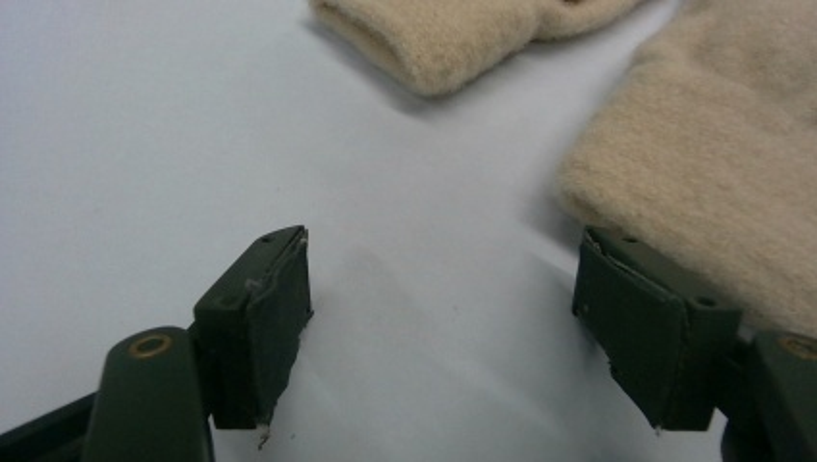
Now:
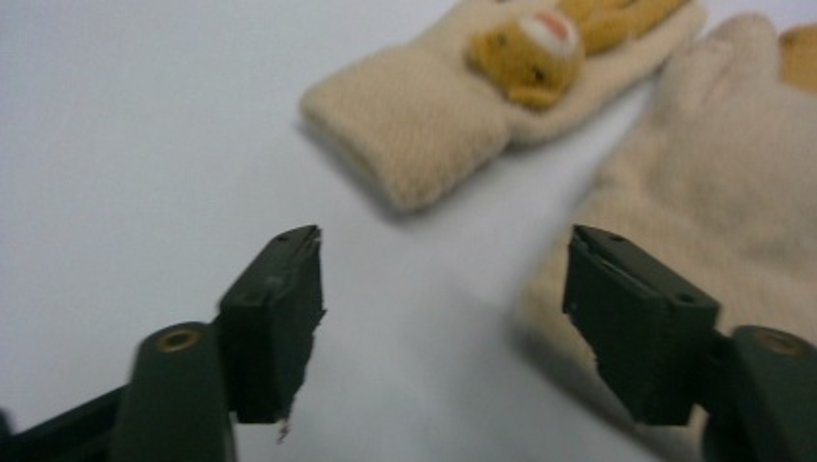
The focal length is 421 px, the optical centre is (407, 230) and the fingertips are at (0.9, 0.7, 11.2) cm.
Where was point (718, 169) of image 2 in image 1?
[779, 32]
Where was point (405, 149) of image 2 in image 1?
[428, 24]
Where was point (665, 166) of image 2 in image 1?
[716, 36]
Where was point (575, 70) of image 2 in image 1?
out of view
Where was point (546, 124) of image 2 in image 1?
[577, 14]
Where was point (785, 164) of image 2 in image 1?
out of view
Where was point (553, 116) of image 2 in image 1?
[585, 8]
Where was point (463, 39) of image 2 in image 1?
out of view
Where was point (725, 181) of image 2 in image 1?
[787, 45]
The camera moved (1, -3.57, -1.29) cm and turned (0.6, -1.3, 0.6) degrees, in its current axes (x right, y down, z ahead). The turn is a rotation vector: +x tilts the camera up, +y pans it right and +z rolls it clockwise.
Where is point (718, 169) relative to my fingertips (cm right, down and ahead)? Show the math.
Same point in image 1: (779, 32)
Lens distortion: small
With the camera's turn undone = (779, 32) rotated by (-0.6, 1.3, -0.6) degrees = (792, 29)
Parallax in y = 29 - 169 = -140 px
Pixels from centre = 29 - 230 = -201 px
Depth = (focal length * move down - pixels from centre * move ahead) / parallax = (421 * (-3.57) - (-201) * (-1.29)) / (-140) = (-1502.97 - 259.29) / (-140) = -1762.26 / (-140) = 12.6 cm
Right of the camera = (x - centre x) * depth / focal length = (718 - 407) * 12.6 / 421 = 9.3 cm
Down from the camera = (y - centre y) * depth / focal length = (169 - 230) * 12.6 / 421 = -1.8 cm
From the fingertips = (right, down, depth) - fingertips = (9.3, -1.8, 12.6) - (0.9, 0.7, 11.2) = (8.4, -2.5, 1.4) cm
Would the fingertips close on that exact spot? no
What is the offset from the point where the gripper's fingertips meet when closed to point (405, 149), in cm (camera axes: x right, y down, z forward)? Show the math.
Same point in image 1: (428, 24)
Lens distortion: small
With the camera's turn undone = (428, 24) rotated by (-0.6, 1.3, -0.6) degrees = (435, 29)
Parallax in y = 29 - 149 = -120 px
Pixels from centre = 29 - 230 = -201 px
Depth = (focal length * move down - pixels from centre * move ahead) / parallax = (421 * (-3.57) - (-201) * (-1.29)) / (-120) = (-1502.97 - 259.29) / (-120) = -1762.26 / (-120) = 14.7 cm
Right of the camera = (x - centre x) * depth / focal length = (405 - 407) * 14.7 / 421 = -0.1 cm
Down from the camera = (y - centre y) * depth / focal length = (149 - 230) * 14.7 / 421 = -2.8 cm
From the fingertips = (right, down, depth) - fingertips = (-0.1, -2.8, 14.7) - (0.9, 0.7, 11.2) = (-1.0, -3.5, 3.5) cm
Would the fingertips close on that exact spot? no
